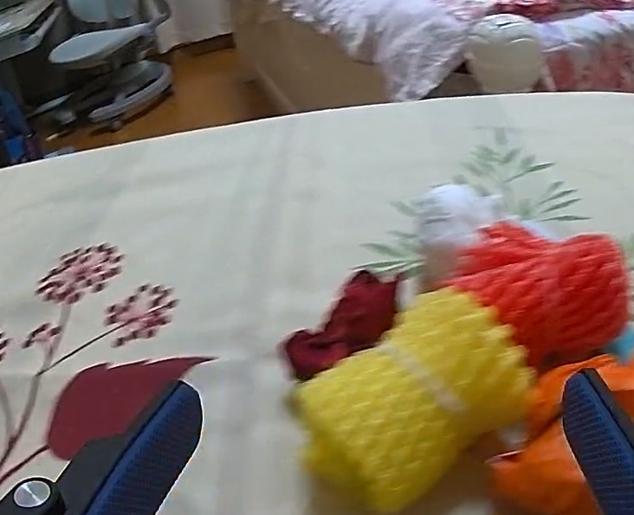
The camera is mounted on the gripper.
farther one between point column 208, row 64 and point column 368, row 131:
point column 208, row 64
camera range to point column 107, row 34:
210 cm
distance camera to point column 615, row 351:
19 cm
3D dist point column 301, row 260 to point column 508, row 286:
12 cm
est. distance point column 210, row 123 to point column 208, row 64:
74 cm
